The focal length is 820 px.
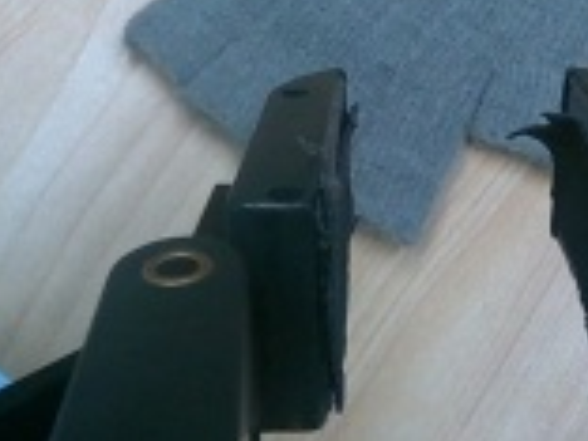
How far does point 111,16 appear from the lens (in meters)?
0.218

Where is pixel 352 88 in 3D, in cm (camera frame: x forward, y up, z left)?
(20.7, 3.4, -1.5)

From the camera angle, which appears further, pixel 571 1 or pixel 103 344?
pixel 571 1

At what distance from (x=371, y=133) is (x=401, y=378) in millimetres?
60

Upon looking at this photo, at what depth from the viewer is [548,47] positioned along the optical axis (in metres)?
0.210

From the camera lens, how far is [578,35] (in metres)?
0.209

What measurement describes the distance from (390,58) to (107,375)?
0.514ft

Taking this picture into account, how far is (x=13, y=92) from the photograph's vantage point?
0.212m

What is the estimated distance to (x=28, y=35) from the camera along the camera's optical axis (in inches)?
8.48

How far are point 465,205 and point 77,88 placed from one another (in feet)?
0.338

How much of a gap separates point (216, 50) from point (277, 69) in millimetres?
16

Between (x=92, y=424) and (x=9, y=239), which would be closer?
(x=92, y=424)

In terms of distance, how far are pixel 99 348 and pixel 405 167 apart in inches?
5.60

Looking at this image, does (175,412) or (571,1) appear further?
(571,1)

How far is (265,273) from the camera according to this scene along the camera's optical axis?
82mm

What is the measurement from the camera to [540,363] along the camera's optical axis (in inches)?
7.79

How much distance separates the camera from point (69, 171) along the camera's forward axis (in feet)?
0.678

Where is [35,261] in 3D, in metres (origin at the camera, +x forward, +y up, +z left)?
(0.201, -0.009, 0.059)

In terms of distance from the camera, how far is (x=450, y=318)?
200mm

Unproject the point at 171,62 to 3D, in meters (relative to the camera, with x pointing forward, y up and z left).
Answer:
(0.208, 0.040, 0.030)
